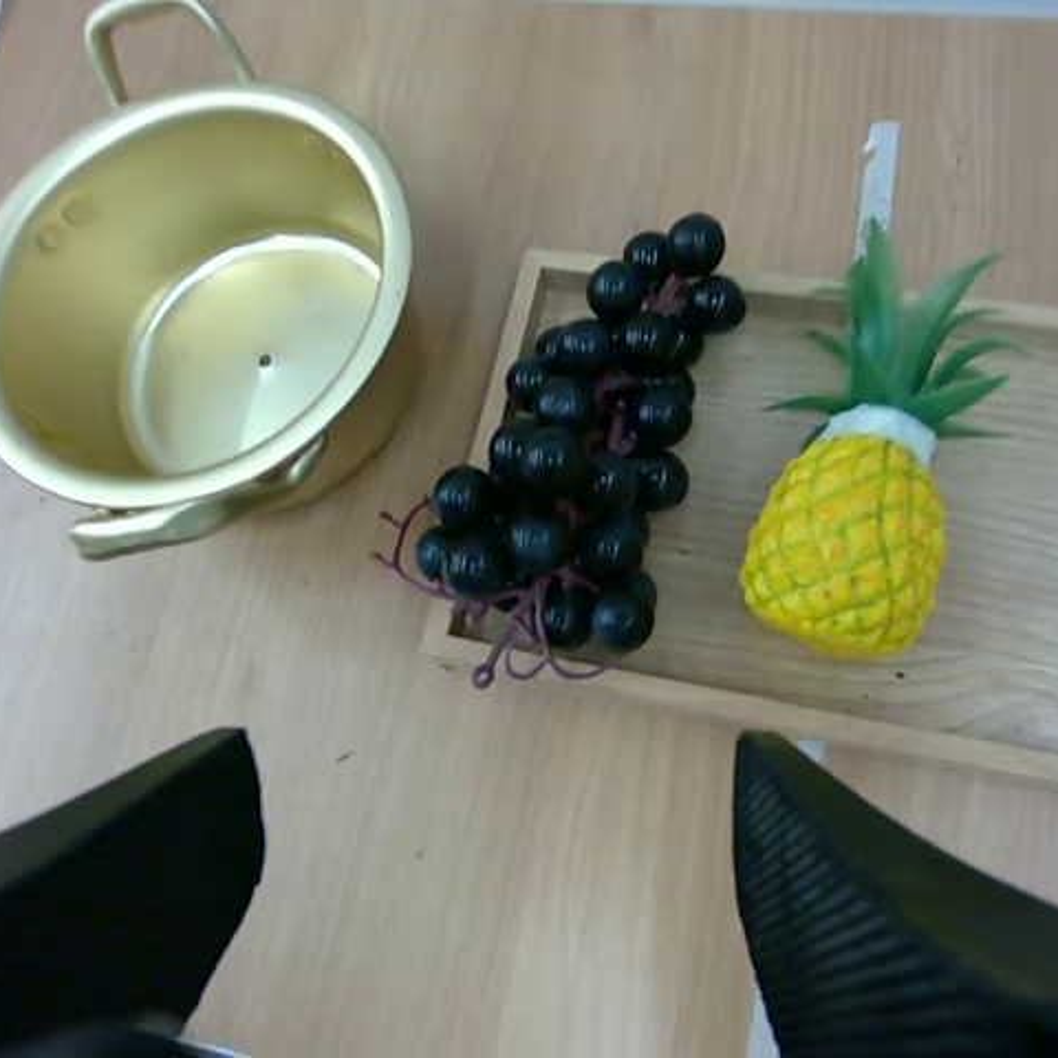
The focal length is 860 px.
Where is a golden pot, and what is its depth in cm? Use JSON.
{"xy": [181, 298], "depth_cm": 36.5}
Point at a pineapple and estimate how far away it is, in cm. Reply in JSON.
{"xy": [847, 545], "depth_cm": 23.7}
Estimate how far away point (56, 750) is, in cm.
32.3
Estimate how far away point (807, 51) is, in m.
0.364
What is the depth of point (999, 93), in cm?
34.5
